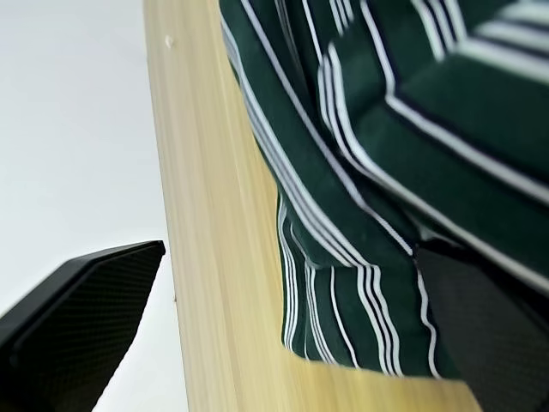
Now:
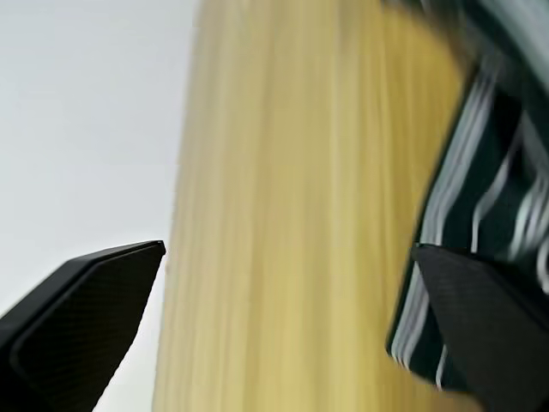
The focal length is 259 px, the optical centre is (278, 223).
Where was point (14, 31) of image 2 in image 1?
out of view
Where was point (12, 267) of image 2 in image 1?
hidden
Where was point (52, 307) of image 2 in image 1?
on the gripper
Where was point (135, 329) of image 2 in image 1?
on the gripper
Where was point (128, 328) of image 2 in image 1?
on the gripper
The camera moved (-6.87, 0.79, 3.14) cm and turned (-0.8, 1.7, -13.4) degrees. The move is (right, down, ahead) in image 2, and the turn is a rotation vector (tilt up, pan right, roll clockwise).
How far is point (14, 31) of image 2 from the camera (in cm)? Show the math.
Same point in image 1: out of view, so can't triangulate
Estimated depth ≈ 54.9 cm
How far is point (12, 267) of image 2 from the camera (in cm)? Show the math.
Same point in image 1: hidden, so can't triangulate
Estimated depth ≈ 52.7 cm
